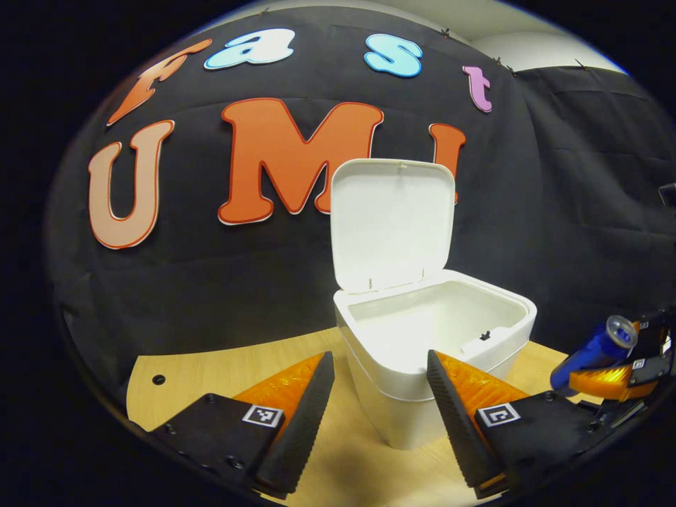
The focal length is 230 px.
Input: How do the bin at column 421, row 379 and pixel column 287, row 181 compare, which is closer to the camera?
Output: It's the bin at column 421, row 379.
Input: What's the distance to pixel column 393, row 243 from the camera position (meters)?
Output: Close to 0.32m.
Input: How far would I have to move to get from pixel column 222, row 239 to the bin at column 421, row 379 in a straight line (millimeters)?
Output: Estimated: 473mm.
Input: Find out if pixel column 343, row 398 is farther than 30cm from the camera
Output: yes
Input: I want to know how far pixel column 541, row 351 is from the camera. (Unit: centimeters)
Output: That's 36cm.
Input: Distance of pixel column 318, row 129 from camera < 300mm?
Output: no
